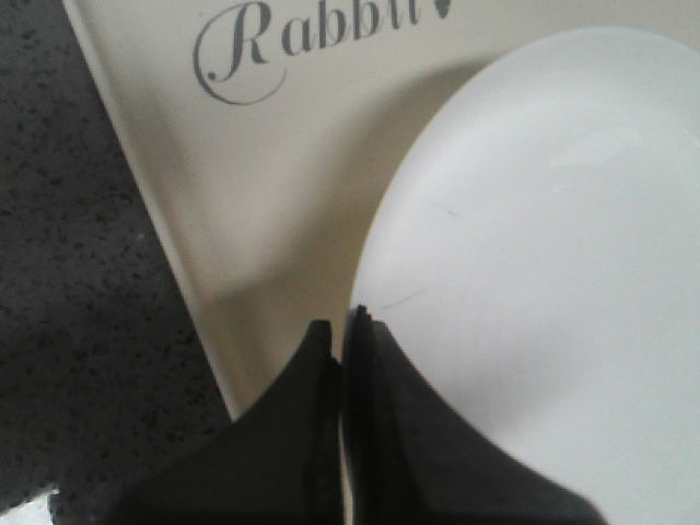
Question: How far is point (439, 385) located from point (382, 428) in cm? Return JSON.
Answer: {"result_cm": 8.3}

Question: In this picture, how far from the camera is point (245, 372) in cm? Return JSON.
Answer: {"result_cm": 15.5}

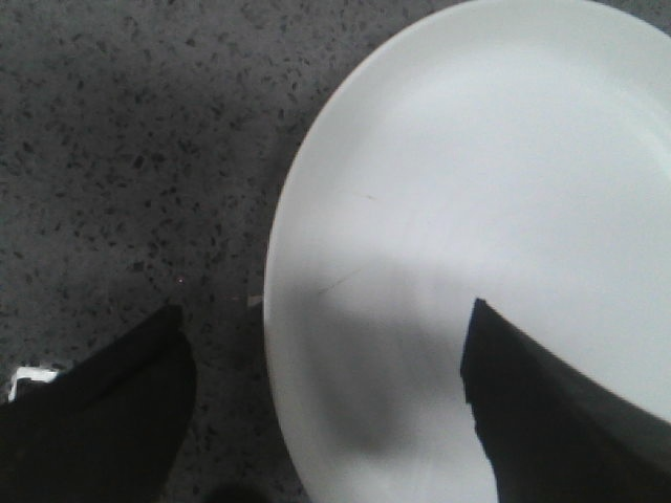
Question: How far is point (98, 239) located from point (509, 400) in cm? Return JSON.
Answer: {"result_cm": 11.1}

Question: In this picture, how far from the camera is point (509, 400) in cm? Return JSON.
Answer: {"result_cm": 9.4}

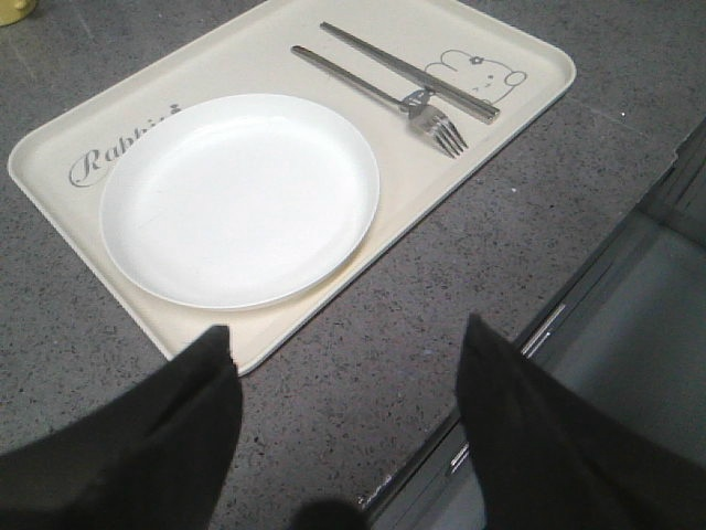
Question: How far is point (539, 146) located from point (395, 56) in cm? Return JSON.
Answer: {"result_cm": 14.8}

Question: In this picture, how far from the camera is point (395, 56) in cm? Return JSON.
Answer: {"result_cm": 46.2}

